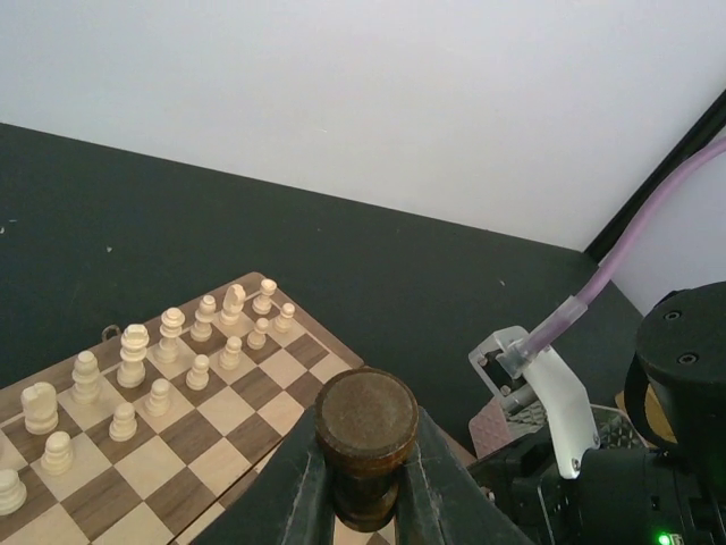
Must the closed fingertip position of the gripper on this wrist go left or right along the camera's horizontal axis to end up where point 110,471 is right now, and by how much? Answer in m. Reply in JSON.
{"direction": "left", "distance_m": 0.153}

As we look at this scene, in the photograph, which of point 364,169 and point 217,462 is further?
point 364,169

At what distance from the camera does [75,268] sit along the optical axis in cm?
39.2

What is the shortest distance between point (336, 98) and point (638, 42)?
45.4cm

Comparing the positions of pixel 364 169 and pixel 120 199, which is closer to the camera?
pixel 120 199

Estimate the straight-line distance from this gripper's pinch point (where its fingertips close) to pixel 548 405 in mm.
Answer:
156

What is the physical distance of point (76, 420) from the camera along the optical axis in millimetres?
277

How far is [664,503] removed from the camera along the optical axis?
182mm

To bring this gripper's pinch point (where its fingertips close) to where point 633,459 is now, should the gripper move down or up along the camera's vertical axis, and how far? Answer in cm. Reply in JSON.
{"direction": "down", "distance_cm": 5.2}

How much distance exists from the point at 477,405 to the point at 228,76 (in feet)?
1.60

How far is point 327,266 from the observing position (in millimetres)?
534

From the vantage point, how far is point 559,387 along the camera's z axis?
0.23m

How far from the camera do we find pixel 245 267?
47.8cm

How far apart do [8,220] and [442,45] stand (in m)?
0.53

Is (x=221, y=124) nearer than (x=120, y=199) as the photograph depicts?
No

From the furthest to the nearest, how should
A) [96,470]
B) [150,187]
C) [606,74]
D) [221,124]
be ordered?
1. [606,74]
2. [221,124]
3. [150,187]
4. [96,470]

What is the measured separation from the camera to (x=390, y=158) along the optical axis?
0.69 meters

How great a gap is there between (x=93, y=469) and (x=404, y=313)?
0.34 m

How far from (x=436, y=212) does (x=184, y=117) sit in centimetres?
42.5

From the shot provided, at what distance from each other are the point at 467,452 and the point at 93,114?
0.58m

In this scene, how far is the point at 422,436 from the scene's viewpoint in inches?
2.92

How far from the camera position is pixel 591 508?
0.20 metres

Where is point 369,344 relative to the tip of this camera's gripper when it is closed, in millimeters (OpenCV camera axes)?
(4, 38, 366)

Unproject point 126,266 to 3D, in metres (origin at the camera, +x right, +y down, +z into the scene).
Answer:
(-0.224, -0.009, 0.416)

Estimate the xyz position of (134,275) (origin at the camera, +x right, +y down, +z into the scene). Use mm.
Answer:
(-214, -1, 412)

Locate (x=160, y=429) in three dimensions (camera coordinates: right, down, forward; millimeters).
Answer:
(-135, 102, 292)

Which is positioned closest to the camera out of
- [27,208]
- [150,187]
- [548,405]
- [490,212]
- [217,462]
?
[548,405]
